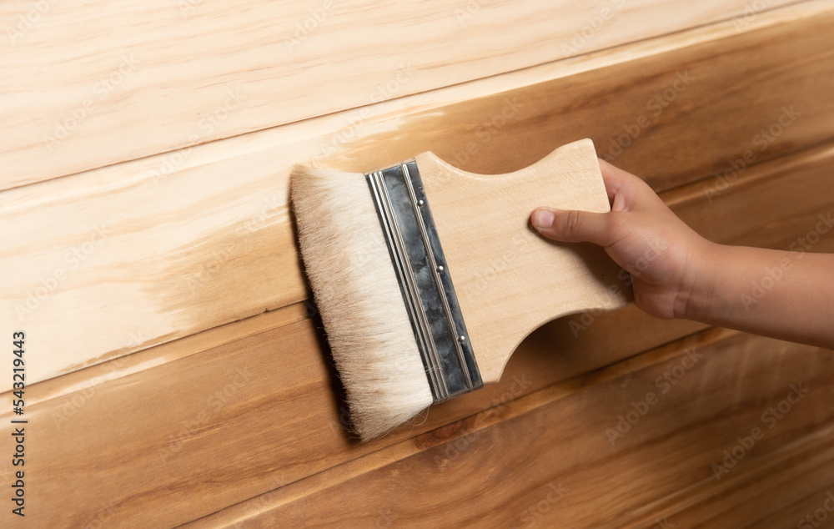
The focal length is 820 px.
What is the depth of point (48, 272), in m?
0.419
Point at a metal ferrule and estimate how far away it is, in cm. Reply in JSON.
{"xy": [424, 280], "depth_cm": 42.6}
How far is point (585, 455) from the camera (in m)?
0.503
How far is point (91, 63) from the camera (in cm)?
42.3
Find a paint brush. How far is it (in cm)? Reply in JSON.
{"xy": [444, 272], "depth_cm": 42.8}
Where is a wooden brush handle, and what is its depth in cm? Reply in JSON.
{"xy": [516, 251], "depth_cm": 43.7}
